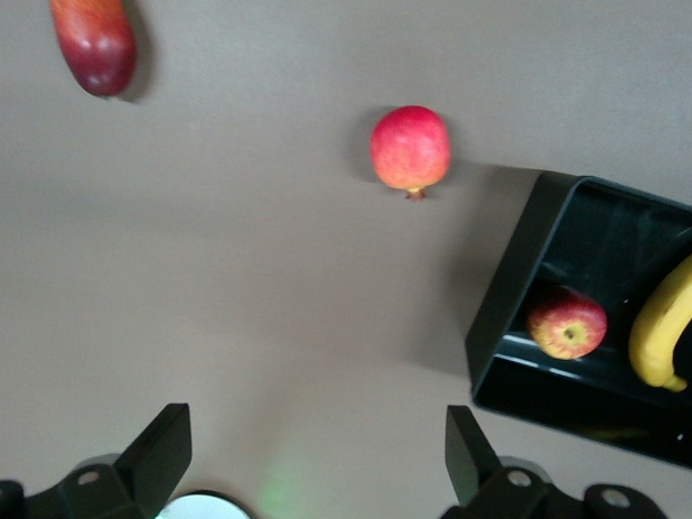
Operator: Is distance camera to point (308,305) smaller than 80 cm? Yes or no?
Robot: yes
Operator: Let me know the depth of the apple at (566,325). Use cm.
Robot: approximately 43.0 cm
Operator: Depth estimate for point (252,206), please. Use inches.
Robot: approximately 19.1 in
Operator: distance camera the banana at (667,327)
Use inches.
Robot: approximately 17.7 in
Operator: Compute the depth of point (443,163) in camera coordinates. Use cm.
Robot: approximately 39.3 cm
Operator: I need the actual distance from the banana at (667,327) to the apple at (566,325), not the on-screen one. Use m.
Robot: approximately 0.119 m
